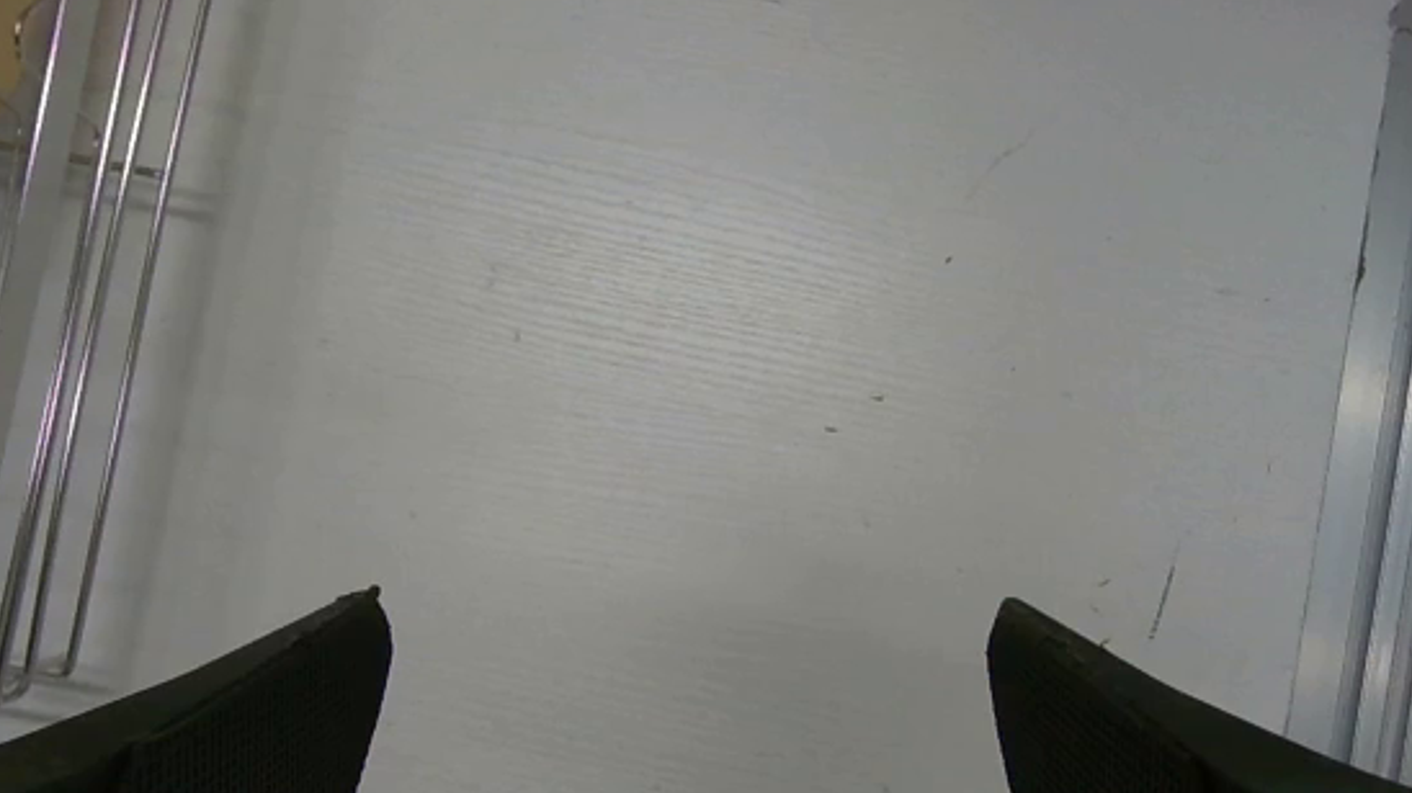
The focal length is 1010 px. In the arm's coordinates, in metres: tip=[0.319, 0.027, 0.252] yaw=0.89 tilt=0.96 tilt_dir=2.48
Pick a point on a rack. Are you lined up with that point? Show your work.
Rack: pixel (37, 212)
Going straight down, the gripper lands at: (730, 597)
Offset right in the picture ~ -0.278 m
Offset up in the picture ~ 0.152 m
Picture right, in the arm's axes = (cos(yaw), sin(yaw)) = (cos(0.89), sin(0.89)) = (0.629, 0.777)
Picture up, in the arm's axes = (-sin(yaw), cos(yaw)) = (-0.777, 0.629)
Move = offset right * picture right + offset up * picture up = -0.278 * (0.629, 0.777) + 0.152 * (-0.777, 0.629) = (-0.293, -0.120) m
Goal = tip + move = (0.319, 0.027) + (-0.293, -0.120) = (0.026, -0.093) m
Distance to move = sqrt((-0.293)**2 + (-0.120)**2) = 0.317 m
Lined up (within 0.02 m)? 0.317 >= 0.02, so no
